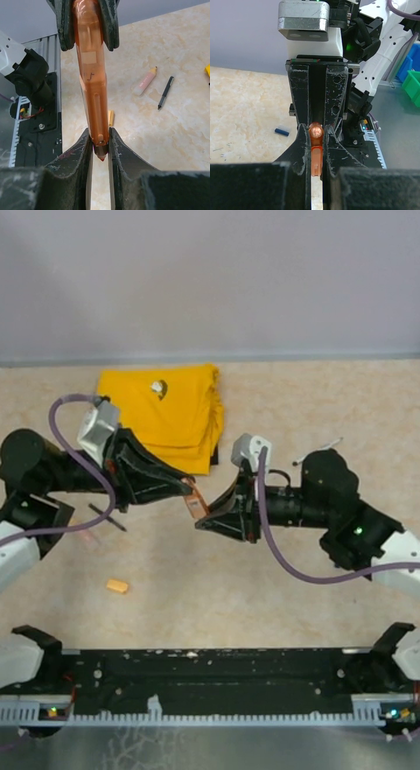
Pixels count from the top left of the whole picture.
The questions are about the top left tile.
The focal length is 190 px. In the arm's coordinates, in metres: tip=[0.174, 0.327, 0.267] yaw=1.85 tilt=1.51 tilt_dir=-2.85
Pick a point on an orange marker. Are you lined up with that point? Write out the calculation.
Orange marker: at (91, 74)
Going straight down, the gripper lands at: (101, 132)
Gap right in the image ≈ 0.007 m (as if seen from straight overhead; perspective puts the point's pixel left of the landing spot)
Gap up in the image ≈ -0.004 m
Image right, in the arm's axes = (cos(yaw), sin(yaw)) = (cos(1.85), sin(1.85)) = (-0.276, 0.961)
Image up, in the arm's axes = (-sin(yaw), cos(yaw)) = (-0.961, -0.276)
Move = gap right * image right + gap up * image up = 0.007 * (-0.276, 0.961) + (-0.004) * (-0.961, -0.276) = (0.002, 0.008) m
New position = tip + move = (0.174, 0.327) + (0.002, 0.008) = (0.176, 0.335) m
Distance to move = sqrt(0.002^2 + 0.008^2) = 0.008 m
Lined up (within 0.02 m)? 0.008 < 0.02, so yes
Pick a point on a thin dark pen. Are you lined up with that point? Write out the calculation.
Thin dark pen: at (165, 92)
Going straight down, the gripper lands at: (101, 132)
Gap right in the image ≈ 0.110 m
Gap up in the image ≈ 0.225 m
Image right, in the arm's axes = (cos(yaw), sin(yaw)) = (cos(1.85), sin(1.85)) = (-0.276, 0.961)
Image up, in the arm's axes = (-sin(yaw), cos(yaw)) = (-0.961, -0.276)
Move = gap right * image right + gap up * image up = 0.110 * (-0.276, 0.961) + 0.225 * (-0.961, -0.276) = (-0.247, 0.044) m
New position = tip + move = (0.174, 0.327) + (-0.247, 0.044) = (-0.073, 0.371) m
Distance to move = sqrt((-0.247)^2 + 0.044^2) = 0.251 m
Lined up (within 0.02 m)? 0.251 >= 0.02, so no
